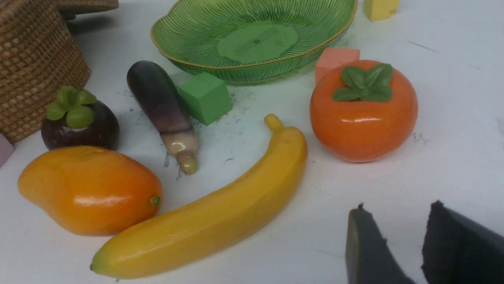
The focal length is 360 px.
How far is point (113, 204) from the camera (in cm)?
23.7
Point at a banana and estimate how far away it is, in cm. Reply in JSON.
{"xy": [184, 235], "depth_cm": 22.4}
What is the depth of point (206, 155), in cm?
33.1
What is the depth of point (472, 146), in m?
0.29
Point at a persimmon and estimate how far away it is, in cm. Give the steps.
Pixel: (364, 101)
Edge pixels: (328, 149), (398, 71)
Apparent size = sqrt((398 - 328)^2 + (149 - 71)^2) = 105 px
Real size ≈ 8.1 cm
Distance = focal length * real size / apparent size = 360 * 8.1 / 105 = 27.8 cm
